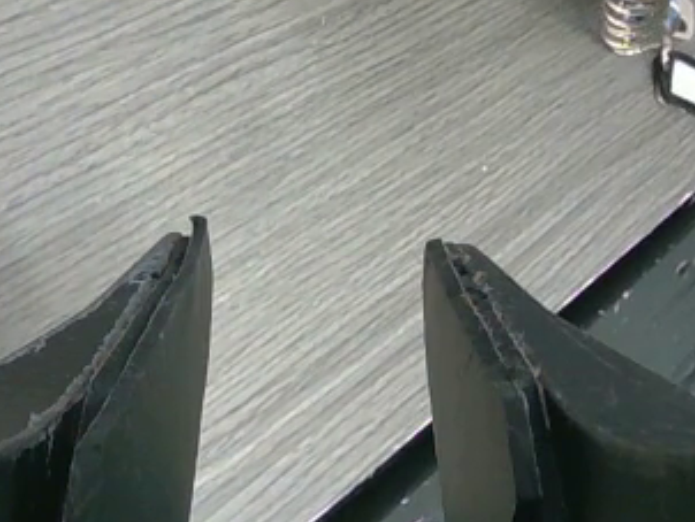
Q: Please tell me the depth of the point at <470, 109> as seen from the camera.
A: approximately 29.8 cm
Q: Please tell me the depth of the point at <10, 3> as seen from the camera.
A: approximately 21.5 cm
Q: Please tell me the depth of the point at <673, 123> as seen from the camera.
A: approximately 36.0 cm
